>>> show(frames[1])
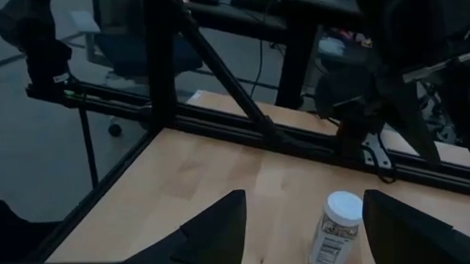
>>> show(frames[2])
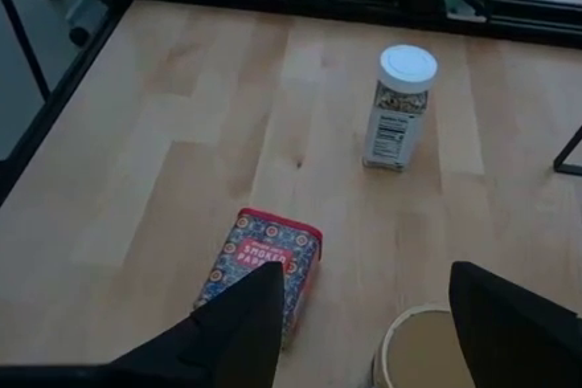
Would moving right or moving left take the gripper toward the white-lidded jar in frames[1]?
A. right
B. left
A
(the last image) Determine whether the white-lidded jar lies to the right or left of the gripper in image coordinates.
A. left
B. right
B
